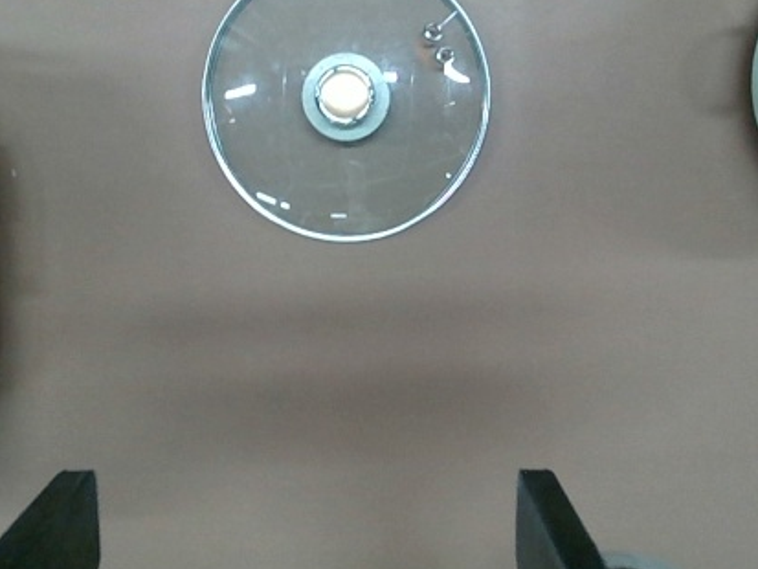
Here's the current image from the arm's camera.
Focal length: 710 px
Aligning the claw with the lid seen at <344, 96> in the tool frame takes 0 inches to the right and 5 inches up.
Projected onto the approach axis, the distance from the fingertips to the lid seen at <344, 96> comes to 15 inches.
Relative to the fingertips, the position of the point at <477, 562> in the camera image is lower.
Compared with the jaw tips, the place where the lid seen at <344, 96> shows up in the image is higher.
